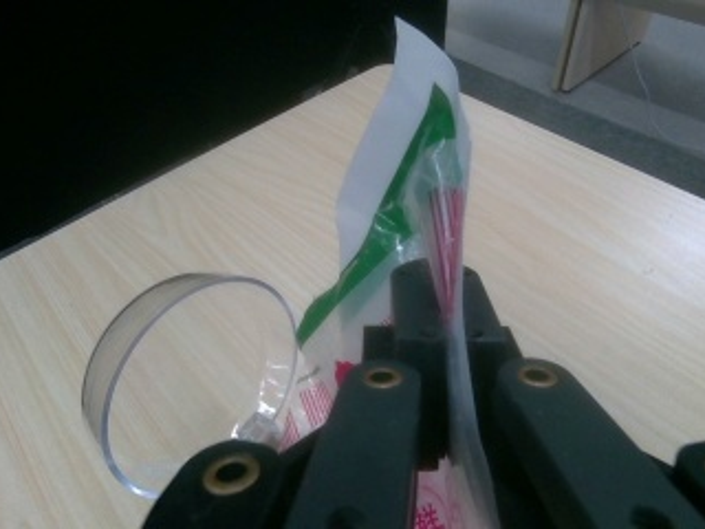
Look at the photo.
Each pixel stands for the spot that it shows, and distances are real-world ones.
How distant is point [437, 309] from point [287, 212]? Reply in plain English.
36.2 cm or so.
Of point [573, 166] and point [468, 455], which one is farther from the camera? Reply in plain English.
Point [573, 166] sits farther back.
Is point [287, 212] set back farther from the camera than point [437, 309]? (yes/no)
Yes.
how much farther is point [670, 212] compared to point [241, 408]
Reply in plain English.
That's about 6.8 cm.
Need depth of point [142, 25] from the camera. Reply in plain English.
59.9 cm.
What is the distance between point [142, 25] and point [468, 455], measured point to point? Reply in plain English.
Around 67.6 cm.
